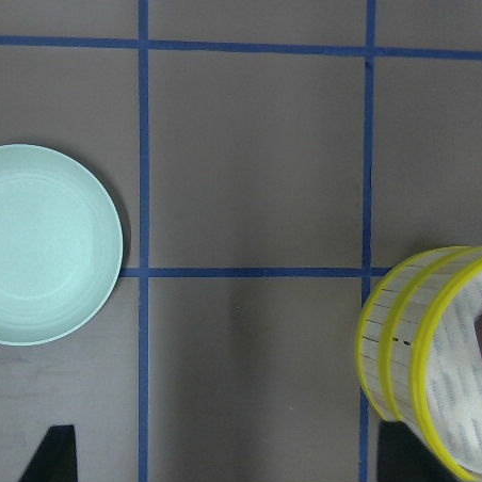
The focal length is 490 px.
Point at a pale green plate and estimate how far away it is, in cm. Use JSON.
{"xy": [22, 237], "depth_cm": 51.6}
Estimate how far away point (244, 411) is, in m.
0.537
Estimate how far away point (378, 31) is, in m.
0.542
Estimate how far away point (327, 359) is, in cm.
54.1
